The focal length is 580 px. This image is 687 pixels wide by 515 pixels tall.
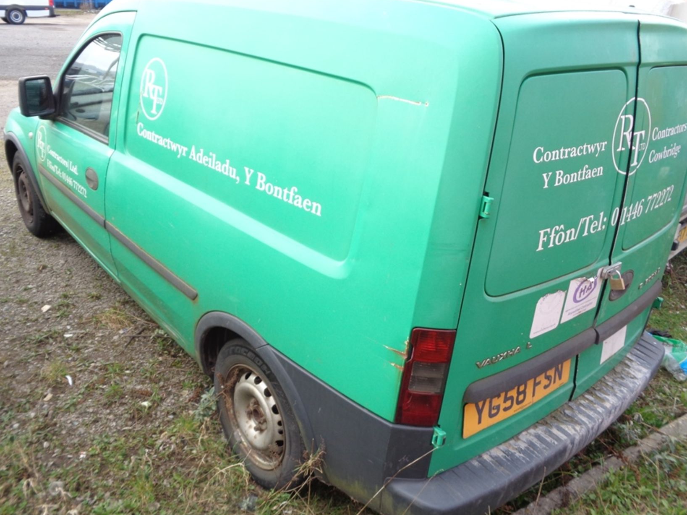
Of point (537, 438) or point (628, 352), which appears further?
point (628, 352)

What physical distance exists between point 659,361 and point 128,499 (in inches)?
101

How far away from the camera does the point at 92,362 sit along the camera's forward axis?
326 cm

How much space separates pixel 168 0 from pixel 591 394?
2685mm

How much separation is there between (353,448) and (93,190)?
222 centimetres

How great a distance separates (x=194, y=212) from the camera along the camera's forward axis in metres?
2.51

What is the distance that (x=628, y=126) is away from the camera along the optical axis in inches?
84.4

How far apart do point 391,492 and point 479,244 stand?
87cm

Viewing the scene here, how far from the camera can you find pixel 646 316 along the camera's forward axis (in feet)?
9.77

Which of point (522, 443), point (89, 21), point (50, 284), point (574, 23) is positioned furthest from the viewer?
point (89, 21)

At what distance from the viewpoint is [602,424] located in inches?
98.8

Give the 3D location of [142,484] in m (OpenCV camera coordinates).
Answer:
(-0.85, 0.96, 2.46)

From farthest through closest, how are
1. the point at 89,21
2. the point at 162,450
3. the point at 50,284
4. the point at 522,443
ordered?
the point at 89,21, the point at 50,284, the point at 162,450, the point at 522,443

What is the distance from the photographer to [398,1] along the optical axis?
6.02 ft

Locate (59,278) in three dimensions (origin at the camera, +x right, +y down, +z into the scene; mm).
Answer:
(-2055, 153, 4145)

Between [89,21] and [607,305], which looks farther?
[89,21]

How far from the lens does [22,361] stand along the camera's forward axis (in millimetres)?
3205

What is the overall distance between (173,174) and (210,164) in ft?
1.07

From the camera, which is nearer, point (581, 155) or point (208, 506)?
point (581, 155)

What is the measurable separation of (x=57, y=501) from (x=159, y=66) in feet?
6.53

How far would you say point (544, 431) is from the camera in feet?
7.65

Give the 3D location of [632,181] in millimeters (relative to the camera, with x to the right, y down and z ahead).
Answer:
(1110, -294, 2277)

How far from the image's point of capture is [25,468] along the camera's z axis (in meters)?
2.49
